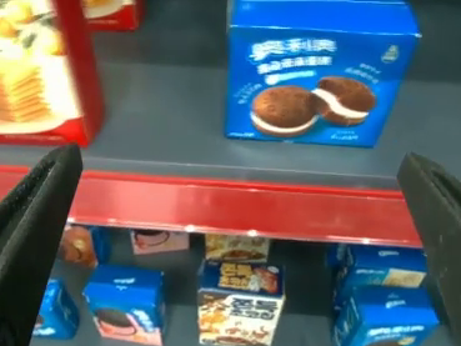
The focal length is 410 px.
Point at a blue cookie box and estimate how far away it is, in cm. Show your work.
Position in the image: (389, 312)
Endpoints: (335, 324), (436, 324)
Size in pixels = 436 - 335 = 101 px
Physical size ≈ 13.0 cm
Depth = focal length · physical size / size in pixels = 410 · 13.0 / 101 = 52.8 cm
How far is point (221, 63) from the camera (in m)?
0.383
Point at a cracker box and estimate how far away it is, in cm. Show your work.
Position in the image: (241, 287)
Endpoints: (198, 302), (281, 308)
Size in pixels = √((281 - 198)² + (308 - 302)²) = 83 px
Physical size ≈ 10.6 cm
Depth = focal length · physical size / size in pixels = 410 · 10.6 / 83 = 52.4 cm
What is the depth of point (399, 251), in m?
0.558
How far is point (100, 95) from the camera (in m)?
0.317
